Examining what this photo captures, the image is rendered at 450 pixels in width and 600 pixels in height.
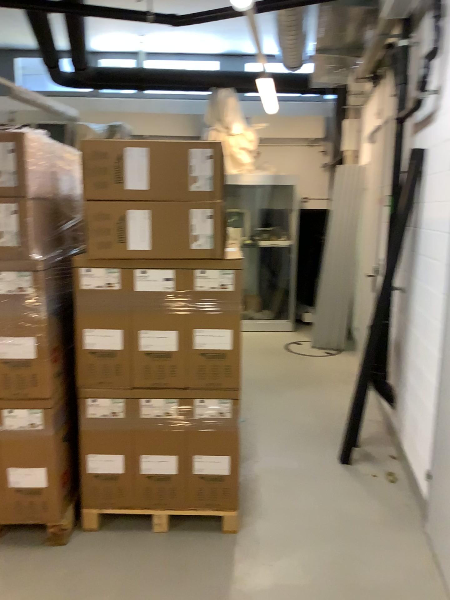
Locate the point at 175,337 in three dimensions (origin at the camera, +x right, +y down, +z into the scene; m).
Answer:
(-0.22, 0.20, 2.31)

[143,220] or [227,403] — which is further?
[227,403]

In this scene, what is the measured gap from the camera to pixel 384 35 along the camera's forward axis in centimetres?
323

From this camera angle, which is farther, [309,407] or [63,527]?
[309,407]

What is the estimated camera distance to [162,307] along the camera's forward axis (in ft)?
7.48

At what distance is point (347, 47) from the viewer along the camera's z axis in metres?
4.23

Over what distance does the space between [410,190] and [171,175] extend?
1760 mm

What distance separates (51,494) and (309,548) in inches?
49.0

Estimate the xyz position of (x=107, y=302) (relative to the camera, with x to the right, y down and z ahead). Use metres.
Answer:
(-0.53, 0.04, 2.29)

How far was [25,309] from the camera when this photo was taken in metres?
2.16

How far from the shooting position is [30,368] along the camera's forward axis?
2.20 m

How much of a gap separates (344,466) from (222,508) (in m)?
0.97

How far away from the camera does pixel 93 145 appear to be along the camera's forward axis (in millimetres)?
2172

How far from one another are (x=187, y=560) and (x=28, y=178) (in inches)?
72.8

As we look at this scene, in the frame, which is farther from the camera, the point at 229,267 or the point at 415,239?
the point at 415,239

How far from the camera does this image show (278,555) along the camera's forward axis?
2.32 m

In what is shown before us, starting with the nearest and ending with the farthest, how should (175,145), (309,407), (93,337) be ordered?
(175,145) → (93,337) → (309,407)

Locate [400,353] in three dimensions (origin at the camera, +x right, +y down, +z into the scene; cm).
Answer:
(118, 40, 332)

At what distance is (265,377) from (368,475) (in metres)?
1.78

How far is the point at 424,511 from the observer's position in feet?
8.58

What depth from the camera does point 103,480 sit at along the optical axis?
8.04ft

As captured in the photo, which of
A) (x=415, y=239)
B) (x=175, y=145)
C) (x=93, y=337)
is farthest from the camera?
(x=415, y=239)

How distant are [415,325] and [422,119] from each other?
1.15 metres
